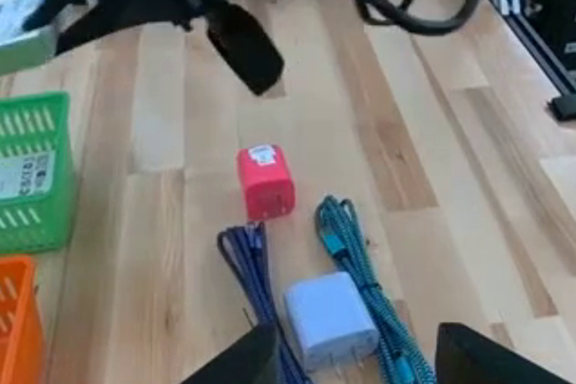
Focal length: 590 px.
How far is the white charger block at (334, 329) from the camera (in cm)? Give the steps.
Physical span ≈ 4.9 cm
Edges: (319, 277), (344, 361)
Apparent span = √((344 - 319)² + (361 - 277)²) = 88 px
Distance from the camera = focal length · physical span / apparent span = 590 · 4.9 / 88 = 32.9 cm
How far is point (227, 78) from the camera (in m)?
0.529
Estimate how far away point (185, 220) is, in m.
0.409
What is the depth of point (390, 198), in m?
0.421
